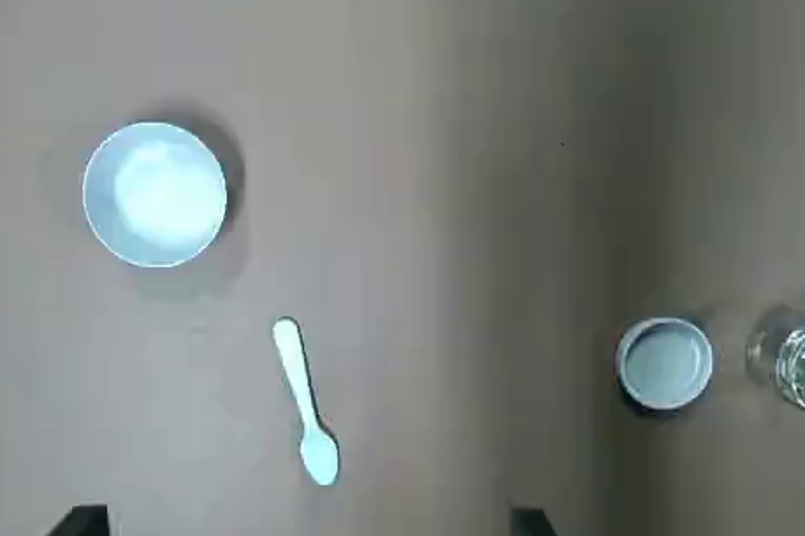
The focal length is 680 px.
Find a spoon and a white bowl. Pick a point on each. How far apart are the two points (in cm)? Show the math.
Spoon: at (317, 447), depth ≈ 63.6 cm
White bowl: at (153, 190), depth ≈ 59.9 cm
Gap across the image ≈ 27.3 cm
Depth gap = 63.6 - 59.9 = 3.7 cm
Total distance = sqrt(gap across the image^2 + depth gap^2) = sqrt(27.3^2 + 3.7^2) = 27.5 cm
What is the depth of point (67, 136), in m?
0.598
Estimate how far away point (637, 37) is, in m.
0.588
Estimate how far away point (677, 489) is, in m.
0.649
